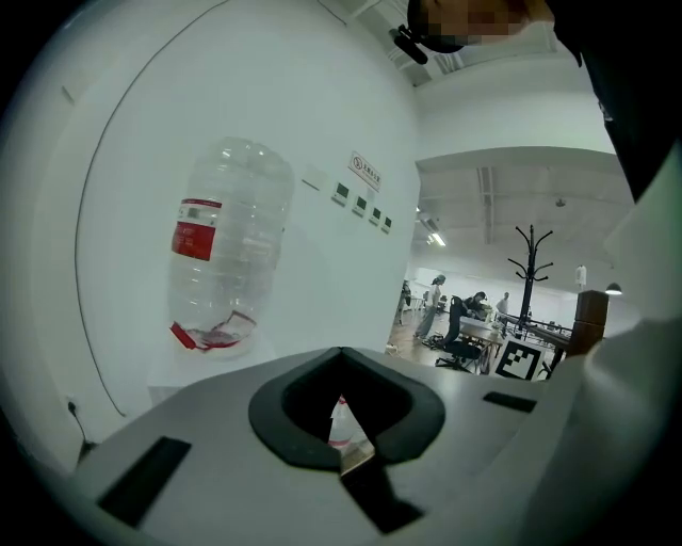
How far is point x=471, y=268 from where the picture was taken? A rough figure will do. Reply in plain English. Point x=471, y=268 sits about 453 centimeters away.
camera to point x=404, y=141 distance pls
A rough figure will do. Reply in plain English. Approximately 103 centimeters.
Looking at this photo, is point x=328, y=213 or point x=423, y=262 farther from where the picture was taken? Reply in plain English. Point x=423, y=262 is further away.
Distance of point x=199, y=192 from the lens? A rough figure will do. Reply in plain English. Estimated at 21 centimeters.
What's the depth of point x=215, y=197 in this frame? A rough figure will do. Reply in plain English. 22 centimeters from the camera.
